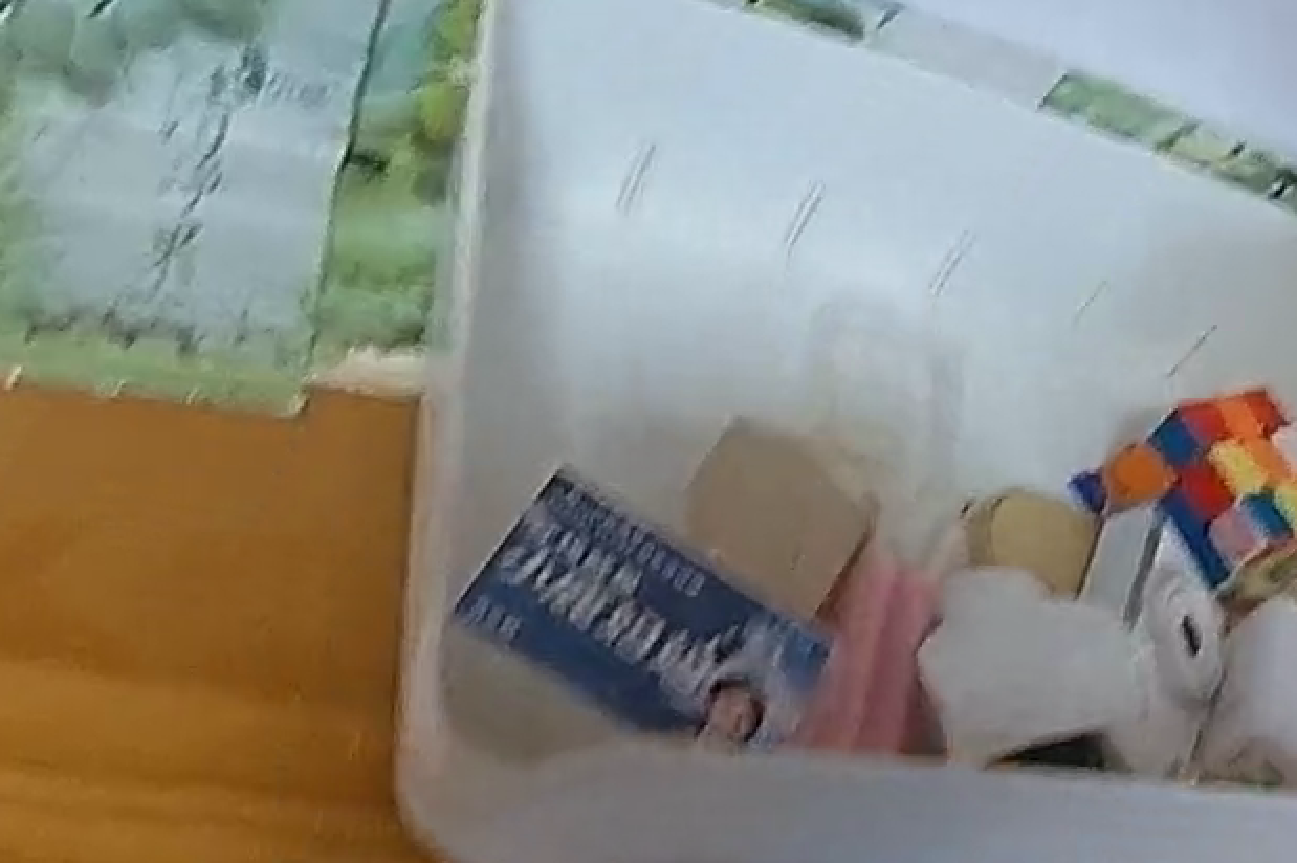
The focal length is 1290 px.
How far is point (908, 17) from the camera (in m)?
0.368
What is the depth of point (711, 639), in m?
0.295
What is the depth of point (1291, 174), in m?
0.421
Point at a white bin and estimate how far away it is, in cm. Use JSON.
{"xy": [715, 212], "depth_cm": 41.9}
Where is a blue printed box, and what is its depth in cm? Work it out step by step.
Pixel: (587, 589)
Opposite edges: (503, 542), (796, 726)
Apparent size = √((796 − 503)² + (726 − 542)²) = 346 px
True size ≈ 7.8 cm
Depth = focal length × true size / apparent size = 1290 × 7.8 / 346 = 29.1 cm
